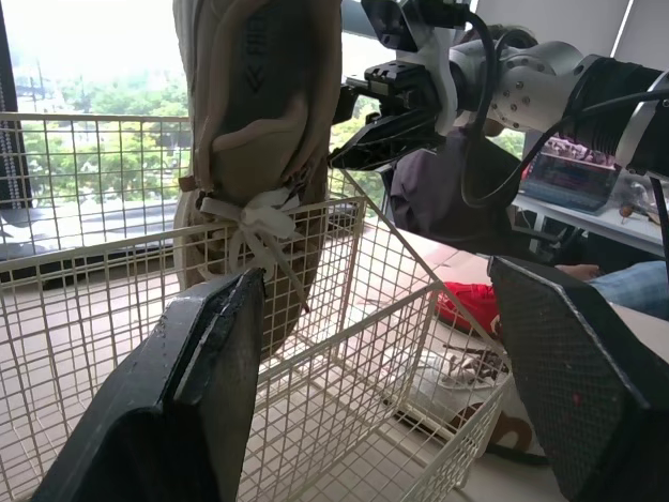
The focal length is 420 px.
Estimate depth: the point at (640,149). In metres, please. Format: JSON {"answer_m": 0.27}
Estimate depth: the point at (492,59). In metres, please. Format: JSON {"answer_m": 0.30}
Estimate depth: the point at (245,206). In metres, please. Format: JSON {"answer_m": 0.20}
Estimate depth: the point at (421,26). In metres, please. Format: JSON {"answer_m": 0.27}
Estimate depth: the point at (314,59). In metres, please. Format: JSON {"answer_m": 0.20}
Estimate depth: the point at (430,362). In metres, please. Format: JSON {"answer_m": 0.36}
